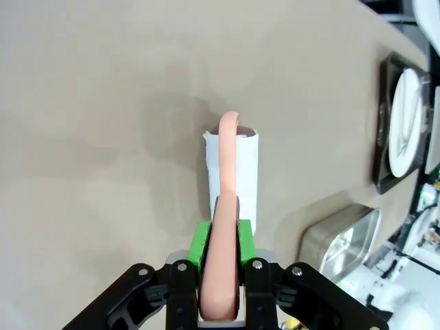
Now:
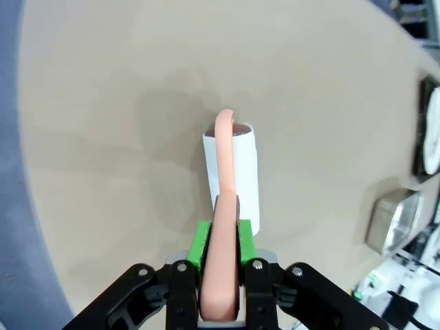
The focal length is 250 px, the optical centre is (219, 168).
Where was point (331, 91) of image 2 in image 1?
[179, 101]
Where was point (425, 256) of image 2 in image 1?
[407, 245]
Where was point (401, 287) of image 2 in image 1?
[371, 296]
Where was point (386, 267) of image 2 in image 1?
[355, 275]
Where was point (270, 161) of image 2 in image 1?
[77, 219]
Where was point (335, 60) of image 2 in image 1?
[184, 50]
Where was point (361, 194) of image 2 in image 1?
[273, 227]
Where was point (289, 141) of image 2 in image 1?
[103, 189]
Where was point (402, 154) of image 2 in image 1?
[351, 161]
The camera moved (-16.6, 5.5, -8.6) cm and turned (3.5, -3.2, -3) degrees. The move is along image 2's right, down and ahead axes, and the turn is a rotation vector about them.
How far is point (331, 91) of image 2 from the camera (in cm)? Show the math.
In image 1: (179, 101)
Lens distortion: too large to triangulate
Depth: about 29.4 cm
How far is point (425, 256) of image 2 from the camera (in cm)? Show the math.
In image 1: (407, 245)
Lens distortion: too large to triangulate
Depth: about 142.0 cm
